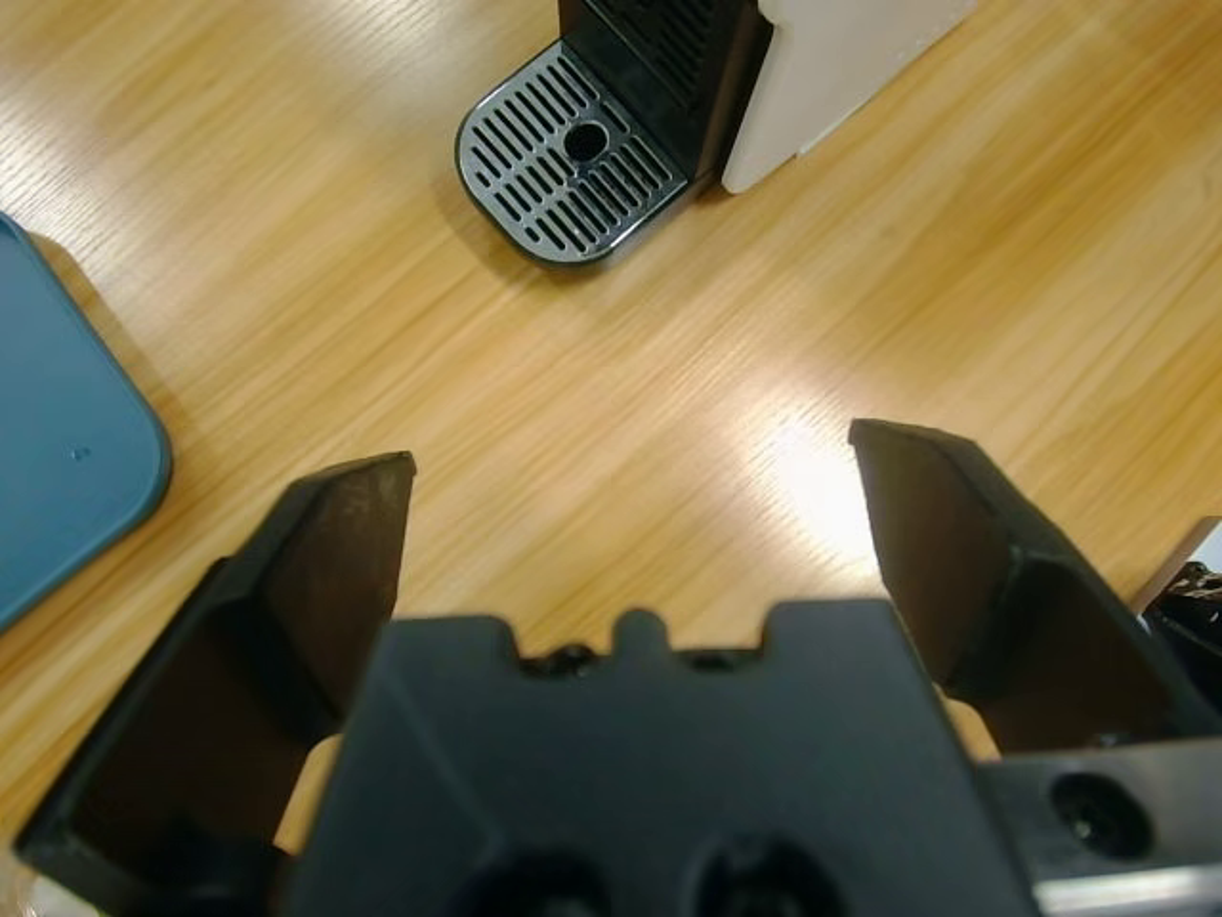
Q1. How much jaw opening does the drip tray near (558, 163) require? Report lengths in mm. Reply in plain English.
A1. In reality, the drip tray near (558, 163) is 85 millimetres wide.

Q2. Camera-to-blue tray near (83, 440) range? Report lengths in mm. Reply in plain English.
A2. From the lens, the blue tray near (83, 440) is about 241 millimetres away.

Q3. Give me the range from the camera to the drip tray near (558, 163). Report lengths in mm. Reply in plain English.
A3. The distance between the lens and the drip tray near (558, 163) is 241 millimetres.

